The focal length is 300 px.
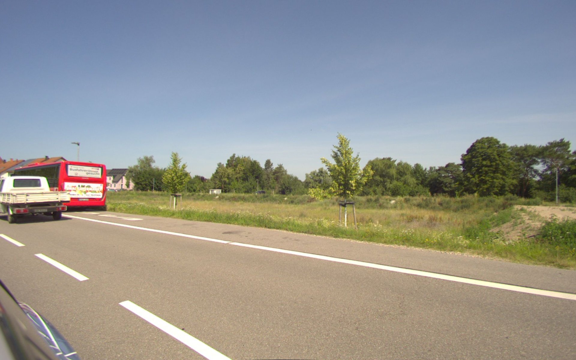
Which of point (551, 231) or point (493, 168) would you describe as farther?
point (493, 168)

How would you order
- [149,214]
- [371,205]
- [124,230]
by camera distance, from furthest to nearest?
[371,205]
[149,214]
[124,230]

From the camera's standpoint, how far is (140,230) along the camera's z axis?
10.3 meters

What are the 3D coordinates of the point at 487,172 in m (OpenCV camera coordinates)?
(42.00, -1.34, 61.58)

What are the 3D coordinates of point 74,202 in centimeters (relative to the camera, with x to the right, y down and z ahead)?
(-872, 97, 1249)

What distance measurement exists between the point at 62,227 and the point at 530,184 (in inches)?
3864

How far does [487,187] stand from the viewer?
58547 mm

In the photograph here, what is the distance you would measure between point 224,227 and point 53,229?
19.9 ft

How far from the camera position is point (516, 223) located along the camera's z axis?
68.0ft

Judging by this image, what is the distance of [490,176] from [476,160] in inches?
157

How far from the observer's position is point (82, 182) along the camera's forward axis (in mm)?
18085

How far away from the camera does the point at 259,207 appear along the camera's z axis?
5439 centimetres

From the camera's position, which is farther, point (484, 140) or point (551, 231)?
point (484, 140)

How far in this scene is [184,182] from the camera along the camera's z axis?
2042 centimetres

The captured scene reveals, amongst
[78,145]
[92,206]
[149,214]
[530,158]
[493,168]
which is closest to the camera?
[149,214]

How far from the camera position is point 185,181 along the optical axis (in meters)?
20.3

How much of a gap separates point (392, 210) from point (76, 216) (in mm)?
43223

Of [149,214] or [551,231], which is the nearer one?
[551,231]

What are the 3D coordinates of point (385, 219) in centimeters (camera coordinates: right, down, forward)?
(1113, 425, 3250)

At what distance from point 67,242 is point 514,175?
3507 inches

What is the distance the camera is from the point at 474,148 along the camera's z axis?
203ft

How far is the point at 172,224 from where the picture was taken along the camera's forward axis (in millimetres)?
12107

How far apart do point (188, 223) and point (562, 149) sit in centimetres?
8602
